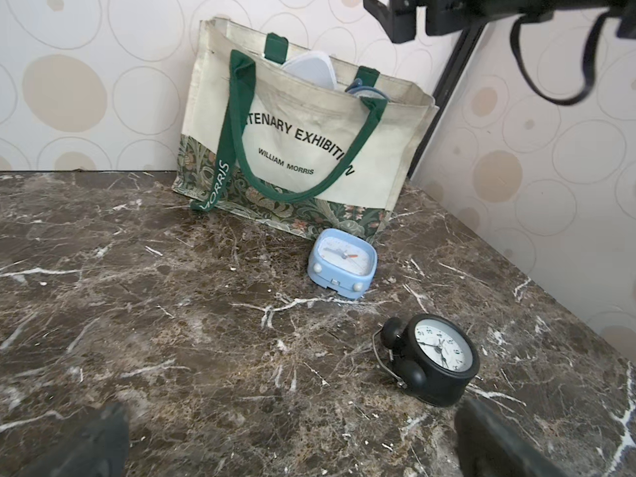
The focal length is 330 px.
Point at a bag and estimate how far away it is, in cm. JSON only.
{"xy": [319, 146], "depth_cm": 41.4}
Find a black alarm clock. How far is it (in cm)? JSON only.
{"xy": [432, 352], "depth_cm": 36.5}
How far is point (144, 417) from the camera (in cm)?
28.2
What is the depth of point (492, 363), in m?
0.43
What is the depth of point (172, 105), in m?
0.57
